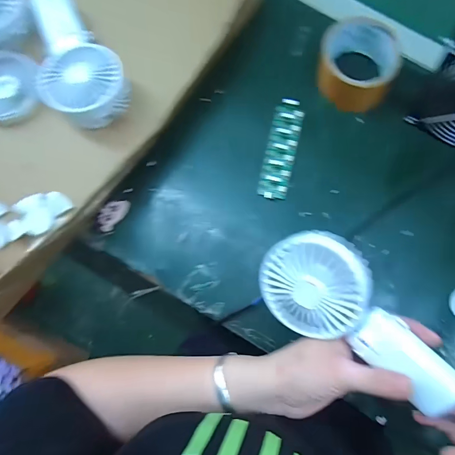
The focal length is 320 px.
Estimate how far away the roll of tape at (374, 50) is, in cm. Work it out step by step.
Endpoints: (359, 16), (359, 113)
Actual size ≈ 11.7 cm
Size in pixels = 113 - 16 = 97 px
Distance from the camera = focal length * actual size / size in pixels = 320 * 11.7 / 97 = 38.6 cm
